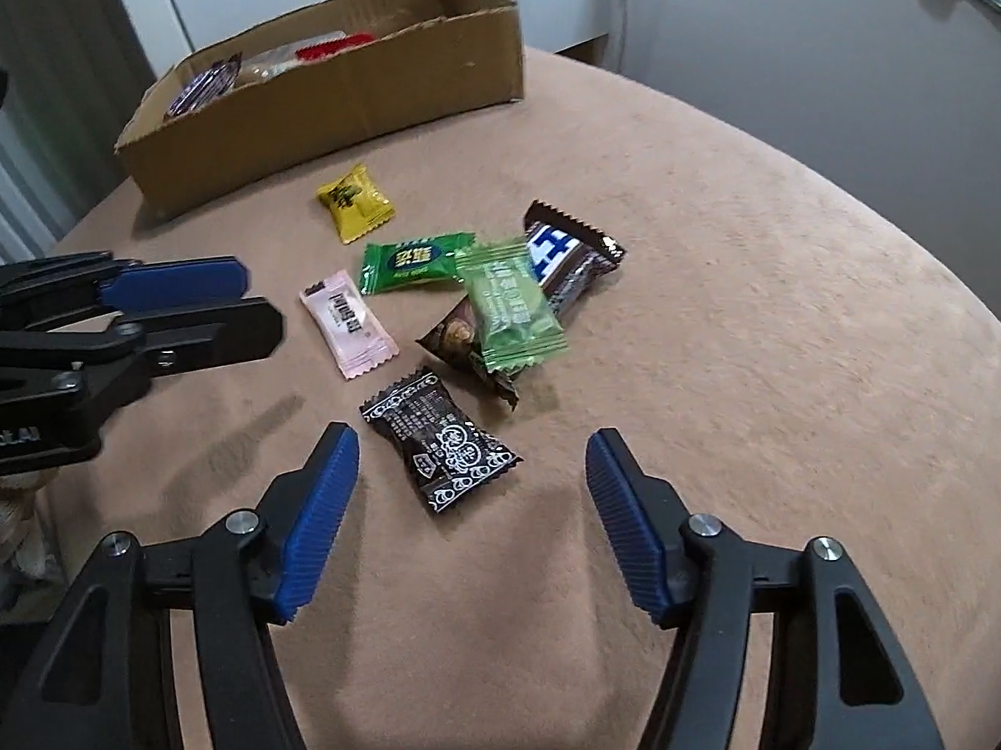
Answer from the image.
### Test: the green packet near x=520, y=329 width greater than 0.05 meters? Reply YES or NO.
NO

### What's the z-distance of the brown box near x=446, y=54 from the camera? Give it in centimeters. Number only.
22.2

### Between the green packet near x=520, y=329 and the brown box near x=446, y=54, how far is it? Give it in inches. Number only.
7.0

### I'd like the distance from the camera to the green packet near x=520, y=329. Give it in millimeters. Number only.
131

